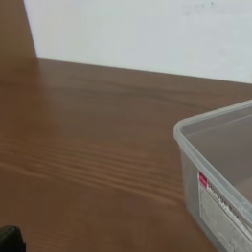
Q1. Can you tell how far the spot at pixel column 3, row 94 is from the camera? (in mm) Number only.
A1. 626

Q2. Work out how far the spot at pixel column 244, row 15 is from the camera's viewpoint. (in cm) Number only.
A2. 52.5

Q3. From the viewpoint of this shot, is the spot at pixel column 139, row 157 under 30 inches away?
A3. Yep

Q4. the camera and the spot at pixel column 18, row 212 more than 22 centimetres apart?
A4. Yep

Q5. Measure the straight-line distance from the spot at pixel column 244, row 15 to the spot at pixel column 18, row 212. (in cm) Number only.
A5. 46.0

